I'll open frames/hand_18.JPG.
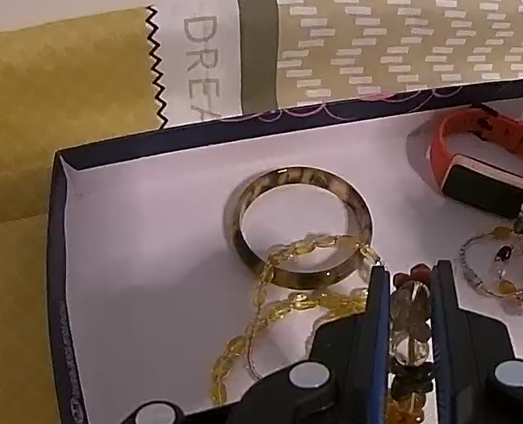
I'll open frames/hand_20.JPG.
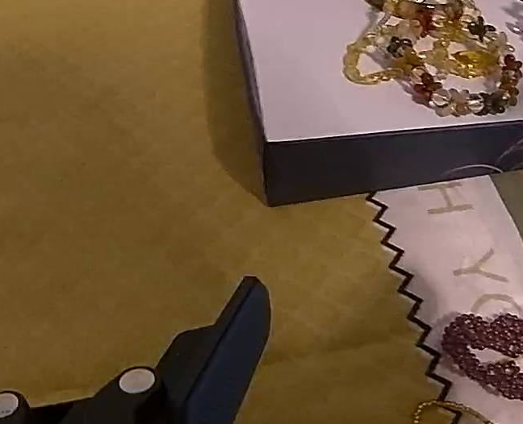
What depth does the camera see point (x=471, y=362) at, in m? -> 0.138 m.
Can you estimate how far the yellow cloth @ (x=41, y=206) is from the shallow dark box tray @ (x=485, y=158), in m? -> 0.172 m.
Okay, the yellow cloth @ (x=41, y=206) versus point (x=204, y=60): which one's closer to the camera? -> The yellow cloth @ (x=41, y=206).
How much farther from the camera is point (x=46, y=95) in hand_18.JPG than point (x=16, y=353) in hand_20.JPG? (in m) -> 0.118 m.
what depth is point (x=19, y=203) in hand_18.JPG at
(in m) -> 0.238 m.
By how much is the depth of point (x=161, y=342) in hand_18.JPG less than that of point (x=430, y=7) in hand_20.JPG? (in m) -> 0.041 m.
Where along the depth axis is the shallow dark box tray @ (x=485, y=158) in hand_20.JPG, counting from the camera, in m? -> 0.172 m.
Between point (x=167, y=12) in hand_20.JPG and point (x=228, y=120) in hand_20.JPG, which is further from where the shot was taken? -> Point (x=167, y=12) in hand_20.JPG.
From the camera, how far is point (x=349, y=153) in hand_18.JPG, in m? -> 0.243 m.
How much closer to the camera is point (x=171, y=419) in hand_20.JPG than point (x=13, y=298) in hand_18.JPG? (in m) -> 0.125 m.
